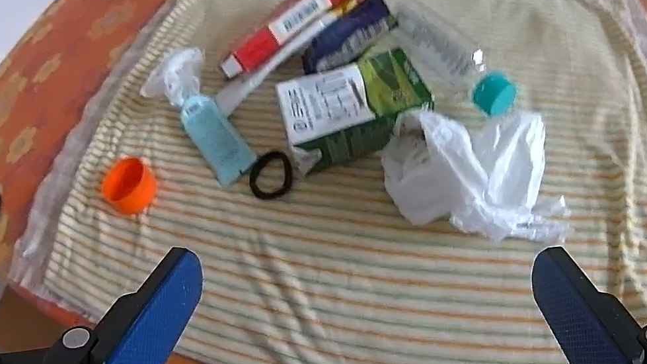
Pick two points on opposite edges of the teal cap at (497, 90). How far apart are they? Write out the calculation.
Real size ≈ 3.1 cm
Endpoints: (479, 109), (509, 79)
Apparent size = √((509 − 479)² + (109 − 79)²) = 42 px
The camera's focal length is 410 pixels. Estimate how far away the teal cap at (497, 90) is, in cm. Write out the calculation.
Distance = focal length × real size ÷ apparent size = 410 × 3.1 ÷ 42 = 30.3 cm
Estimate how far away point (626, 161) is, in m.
0.270
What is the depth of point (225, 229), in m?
0.278
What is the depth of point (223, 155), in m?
0.315
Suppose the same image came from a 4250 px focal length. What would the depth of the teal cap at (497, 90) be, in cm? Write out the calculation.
Distance = focal length × real size ÷ apparent size = 4250 × 3.1 ÷ 42 = 313.7 cm
